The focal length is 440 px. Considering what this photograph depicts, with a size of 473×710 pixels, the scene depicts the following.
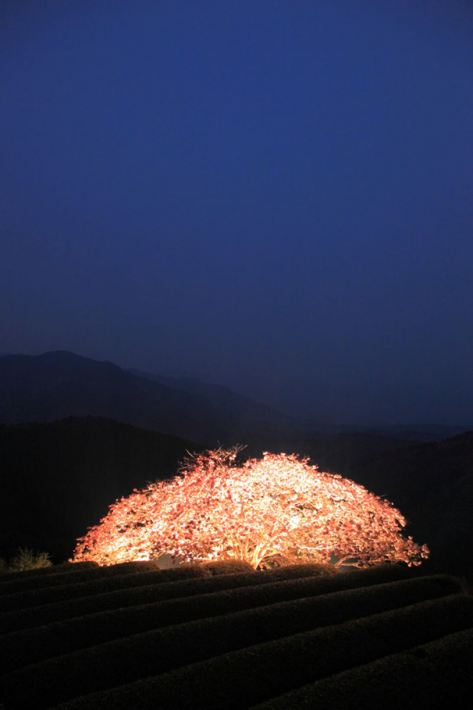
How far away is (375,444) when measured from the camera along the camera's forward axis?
4044 centimetres

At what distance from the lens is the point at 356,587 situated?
30.7ft

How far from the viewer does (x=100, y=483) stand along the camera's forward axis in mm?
26375

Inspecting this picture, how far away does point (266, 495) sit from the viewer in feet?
37.6

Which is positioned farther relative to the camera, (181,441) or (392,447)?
(392,447)

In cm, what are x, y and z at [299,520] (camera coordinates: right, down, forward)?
(165, 433, 1145)

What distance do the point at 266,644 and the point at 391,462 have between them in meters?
25.2

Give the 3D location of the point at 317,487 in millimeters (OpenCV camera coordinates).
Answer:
(2171, 3545, 11672)

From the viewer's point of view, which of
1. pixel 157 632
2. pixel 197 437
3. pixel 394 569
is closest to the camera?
pixel 157 632

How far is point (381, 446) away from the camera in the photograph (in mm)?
39875

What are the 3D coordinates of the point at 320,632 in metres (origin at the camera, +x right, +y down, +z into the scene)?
(1.26, 4.16, 6.56)

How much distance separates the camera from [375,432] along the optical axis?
2601 inches

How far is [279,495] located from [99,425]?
22.1m

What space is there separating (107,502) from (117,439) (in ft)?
18.7

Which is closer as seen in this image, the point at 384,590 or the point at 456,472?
the point at 384,590

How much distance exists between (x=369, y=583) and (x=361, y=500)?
219 centimetres

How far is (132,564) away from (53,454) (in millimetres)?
18730

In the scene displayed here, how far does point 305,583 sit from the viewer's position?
888cm

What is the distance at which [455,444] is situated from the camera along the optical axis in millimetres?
28547

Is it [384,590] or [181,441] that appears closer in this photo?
[384,590]

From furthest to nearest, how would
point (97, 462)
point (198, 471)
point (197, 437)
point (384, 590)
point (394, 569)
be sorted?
point (197, 437) > point (97, 462) > point (198, 471) > point (394, 569) > point (384, 590)

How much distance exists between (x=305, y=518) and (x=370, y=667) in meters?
5.93

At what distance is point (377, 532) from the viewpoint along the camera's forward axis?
432 inches
